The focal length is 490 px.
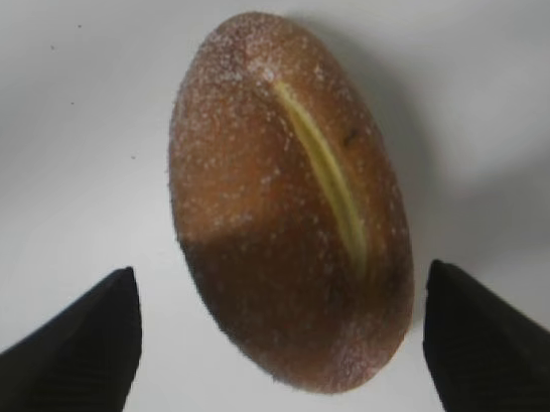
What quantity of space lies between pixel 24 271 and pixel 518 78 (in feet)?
0.66

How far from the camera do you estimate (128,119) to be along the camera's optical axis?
0.634ft

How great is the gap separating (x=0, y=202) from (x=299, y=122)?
157 mm

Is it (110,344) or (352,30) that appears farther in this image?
(352,30)

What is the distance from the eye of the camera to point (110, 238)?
0.20 m

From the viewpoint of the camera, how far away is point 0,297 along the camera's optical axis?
0.21 meters

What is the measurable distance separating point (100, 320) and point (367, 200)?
0.201 ft

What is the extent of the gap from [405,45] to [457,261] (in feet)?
0.25

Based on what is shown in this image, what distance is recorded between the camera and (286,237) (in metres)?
0.11

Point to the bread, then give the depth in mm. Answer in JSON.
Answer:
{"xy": [285, 206], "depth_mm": 109}

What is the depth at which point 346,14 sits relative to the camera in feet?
0.56

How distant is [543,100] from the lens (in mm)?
157

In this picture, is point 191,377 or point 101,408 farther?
point 191,377

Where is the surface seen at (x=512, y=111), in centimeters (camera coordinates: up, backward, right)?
(3.1, -15.9, 7.7)

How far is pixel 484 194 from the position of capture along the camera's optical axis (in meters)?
0.16

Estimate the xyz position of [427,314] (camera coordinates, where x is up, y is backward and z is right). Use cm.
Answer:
(-2.6, -11.8, 3.7)

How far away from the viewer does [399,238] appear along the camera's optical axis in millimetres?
119

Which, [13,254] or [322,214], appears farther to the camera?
[13,254]
